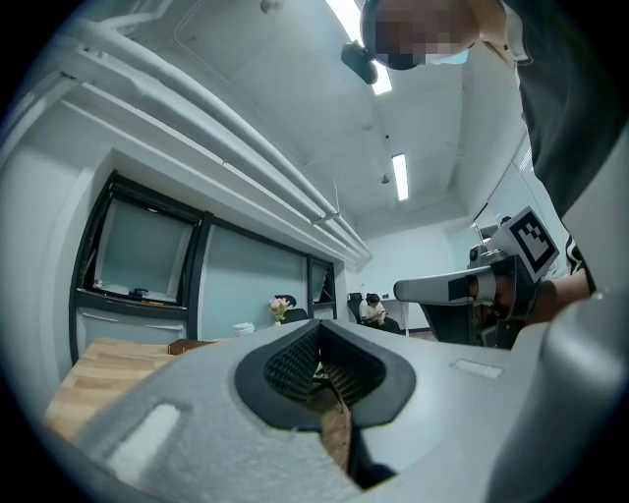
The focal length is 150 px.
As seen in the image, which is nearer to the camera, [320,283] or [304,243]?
[304,243]

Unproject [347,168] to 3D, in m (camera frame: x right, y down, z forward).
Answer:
(0.561, -1.542, 2.595)

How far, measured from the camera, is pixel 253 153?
1071mm

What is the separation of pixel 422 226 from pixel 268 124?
3.948m

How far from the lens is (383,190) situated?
3.156 metres

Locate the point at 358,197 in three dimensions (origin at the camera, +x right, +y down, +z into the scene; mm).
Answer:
(979, -1249, 3433)

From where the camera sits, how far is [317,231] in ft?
7.540

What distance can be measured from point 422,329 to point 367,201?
10.998ft

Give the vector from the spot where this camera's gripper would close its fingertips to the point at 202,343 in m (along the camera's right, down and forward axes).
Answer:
(-0.645, 0.470, 0.507)

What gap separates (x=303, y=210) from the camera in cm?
171.0

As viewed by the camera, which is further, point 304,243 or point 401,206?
point 401,206

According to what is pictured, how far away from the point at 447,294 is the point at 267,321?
6.416 ft

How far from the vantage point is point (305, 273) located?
2.569 meters

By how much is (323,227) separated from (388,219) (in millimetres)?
2612

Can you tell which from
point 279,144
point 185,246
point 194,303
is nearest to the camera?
point 194,303

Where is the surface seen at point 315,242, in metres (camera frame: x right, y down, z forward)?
(-0.032, -0.114, 2.399)

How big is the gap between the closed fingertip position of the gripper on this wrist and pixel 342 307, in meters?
3.180

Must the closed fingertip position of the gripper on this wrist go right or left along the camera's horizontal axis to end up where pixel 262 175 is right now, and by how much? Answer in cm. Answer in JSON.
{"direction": "left", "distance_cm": 47.5}

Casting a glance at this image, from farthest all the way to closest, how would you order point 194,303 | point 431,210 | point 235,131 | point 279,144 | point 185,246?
1. point 431,210
2. point 279,144
3. point 185,246
4. point 194,303
5. point 235,131

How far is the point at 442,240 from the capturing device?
2989 millimetres

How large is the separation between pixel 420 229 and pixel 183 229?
449.6 cm

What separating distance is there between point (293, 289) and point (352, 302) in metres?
1.334

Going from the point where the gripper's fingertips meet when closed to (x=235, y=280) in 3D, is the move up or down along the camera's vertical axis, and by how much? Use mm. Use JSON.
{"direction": "down", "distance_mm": 283}

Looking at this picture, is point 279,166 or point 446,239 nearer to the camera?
point 279,166

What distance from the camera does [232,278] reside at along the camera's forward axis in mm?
1431

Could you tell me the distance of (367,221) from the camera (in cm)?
421.6

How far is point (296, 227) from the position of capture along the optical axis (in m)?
2.025
